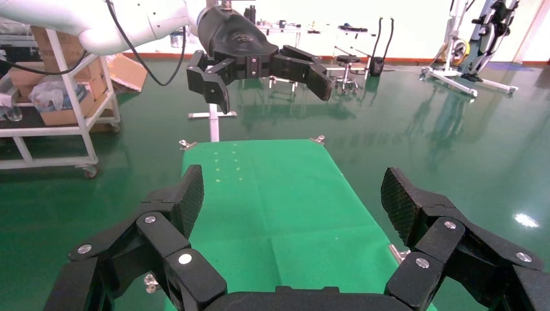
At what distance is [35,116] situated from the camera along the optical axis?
1.708 m

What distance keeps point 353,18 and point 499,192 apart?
3.206m

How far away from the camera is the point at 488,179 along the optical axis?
6.781 feet

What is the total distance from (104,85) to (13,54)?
21.44 inches

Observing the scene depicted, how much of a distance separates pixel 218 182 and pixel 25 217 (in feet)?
4.349

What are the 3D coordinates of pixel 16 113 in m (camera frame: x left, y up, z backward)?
(1.524, 0.264, -1.641)

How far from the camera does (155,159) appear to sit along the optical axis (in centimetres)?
209.3

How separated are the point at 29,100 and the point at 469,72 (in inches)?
192.77

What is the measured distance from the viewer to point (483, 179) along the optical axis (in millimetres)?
2076

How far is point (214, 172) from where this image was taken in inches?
42.15

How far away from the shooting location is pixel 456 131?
2708 mm

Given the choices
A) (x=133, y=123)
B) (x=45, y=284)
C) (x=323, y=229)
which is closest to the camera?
(x=323, y=229)

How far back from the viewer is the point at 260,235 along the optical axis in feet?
2.646

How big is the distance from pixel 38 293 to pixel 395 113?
3.126m

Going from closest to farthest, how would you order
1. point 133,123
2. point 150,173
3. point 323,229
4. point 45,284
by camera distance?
point 323,229
point 45,284
point 150,173
point 133,123

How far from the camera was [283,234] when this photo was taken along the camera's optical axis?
0.815m

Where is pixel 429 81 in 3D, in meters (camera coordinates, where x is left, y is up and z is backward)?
(-2.196, 1.114, -4.037)

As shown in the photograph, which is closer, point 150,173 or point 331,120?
point 150,173

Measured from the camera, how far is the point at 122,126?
251.1cm

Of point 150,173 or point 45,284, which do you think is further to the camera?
point 150,173

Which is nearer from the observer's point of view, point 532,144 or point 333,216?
point 333,216

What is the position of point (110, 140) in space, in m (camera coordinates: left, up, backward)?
(1.358, 0.146, -2.297)

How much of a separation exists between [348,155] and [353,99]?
51.69 inches
